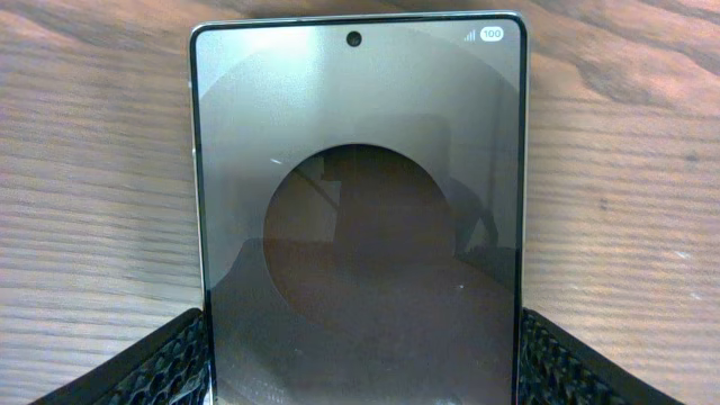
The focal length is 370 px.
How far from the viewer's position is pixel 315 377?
9.3 centimetres

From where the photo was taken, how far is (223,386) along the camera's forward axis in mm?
93

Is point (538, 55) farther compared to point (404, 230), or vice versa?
point (538, 55)

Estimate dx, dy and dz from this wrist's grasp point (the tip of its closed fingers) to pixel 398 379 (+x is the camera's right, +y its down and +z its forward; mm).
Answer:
(10, 11, -2)

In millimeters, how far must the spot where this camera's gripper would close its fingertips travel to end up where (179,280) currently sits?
62

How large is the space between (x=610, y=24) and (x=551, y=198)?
0.06 m

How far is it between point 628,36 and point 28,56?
0.19m

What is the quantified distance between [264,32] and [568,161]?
107mm

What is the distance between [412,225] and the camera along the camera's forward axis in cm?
8.8

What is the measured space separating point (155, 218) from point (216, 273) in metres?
0.04

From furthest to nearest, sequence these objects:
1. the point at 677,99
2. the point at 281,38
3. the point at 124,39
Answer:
the point at 677,99 → the point at 124,39 → the point at 281,38

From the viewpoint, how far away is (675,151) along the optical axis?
131mm

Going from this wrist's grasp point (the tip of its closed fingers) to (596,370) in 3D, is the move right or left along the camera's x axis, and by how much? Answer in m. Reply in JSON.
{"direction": "right", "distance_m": 0.043}

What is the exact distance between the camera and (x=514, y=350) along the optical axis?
92 millimetres

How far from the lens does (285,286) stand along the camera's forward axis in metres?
0.09

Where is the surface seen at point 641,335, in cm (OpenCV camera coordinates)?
(10.4, 4.9, 13.5)

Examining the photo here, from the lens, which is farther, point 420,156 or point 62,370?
point 62,370

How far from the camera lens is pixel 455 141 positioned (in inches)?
3.36

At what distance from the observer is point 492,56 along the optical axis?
0.272 feet

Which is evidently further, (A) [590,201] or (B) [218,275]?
(A) [590,201]

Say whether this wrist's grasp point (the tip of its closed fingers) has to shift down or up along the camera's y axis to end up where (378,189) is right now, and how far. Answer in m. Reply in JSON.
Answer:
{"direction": "up", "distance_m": 0.037}

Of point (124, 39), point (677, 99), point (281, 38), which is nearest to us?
point (281, 38)

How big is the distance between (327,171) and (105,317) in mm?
90

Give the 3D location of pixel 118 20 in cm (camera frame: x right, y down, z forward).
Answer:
(-7.3, -5.5, 10.9)

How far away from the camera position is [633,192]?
13.0cm

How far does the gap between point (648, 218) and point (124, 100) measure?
7.15 inches

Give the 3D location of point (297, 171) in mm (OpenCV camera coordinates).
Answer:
(-16, -8, 87)
